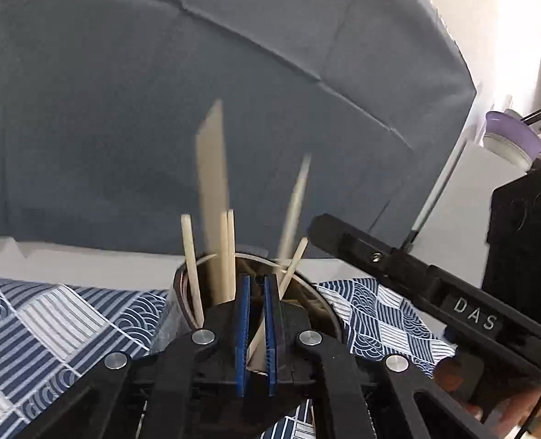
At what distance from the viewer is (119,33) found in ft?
0.658

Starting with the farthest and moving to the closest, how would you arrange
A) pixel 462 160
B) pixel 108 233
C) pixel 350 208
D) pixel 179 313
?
pixel 462 160 → pixel 350 208 → pixel 108 233 → pixel 179 313

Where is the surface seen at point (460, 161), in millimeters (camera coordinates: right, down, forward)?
(619, -182, 748)

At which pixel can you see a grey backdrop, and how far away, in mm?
[166, 75], 253 mm

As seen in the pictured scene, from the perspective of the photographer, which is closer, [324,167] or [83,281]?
[83,281]

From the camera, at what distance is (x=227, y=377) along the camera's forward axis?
6.6 centimetres

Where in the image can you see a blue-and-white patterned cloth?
(6,350)

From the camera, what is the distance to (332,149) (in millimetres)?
438

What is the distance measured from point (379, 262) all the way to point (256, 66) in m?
0.273

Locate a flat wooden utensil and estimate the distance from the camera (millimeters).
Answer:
[211,171], 349 millimeters

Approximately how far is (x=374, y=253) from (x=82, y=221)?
32.4 centimetres

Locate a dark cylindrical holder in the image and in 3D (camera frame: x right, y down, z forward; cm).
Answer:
[184,309], at (-4.0, 4.3, 12.5)

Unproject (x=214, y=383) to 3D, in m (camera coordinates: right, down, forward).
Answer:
(-0.014, 0.044, 0.064)

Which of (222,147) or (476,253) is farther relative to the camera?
(476,253)

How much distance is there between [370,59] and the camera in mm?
373

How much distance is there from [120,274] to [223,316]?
0.955ft

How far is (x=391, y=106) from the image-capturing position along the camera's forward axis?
17.96 inches

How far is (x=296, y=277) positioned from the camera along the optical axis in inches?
7.67

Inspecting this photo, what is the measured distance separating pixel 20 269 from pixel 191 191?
0.883 feet

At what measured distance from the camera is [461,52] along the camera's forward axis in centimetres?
49.7

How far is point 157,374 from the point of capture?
6.2 cm
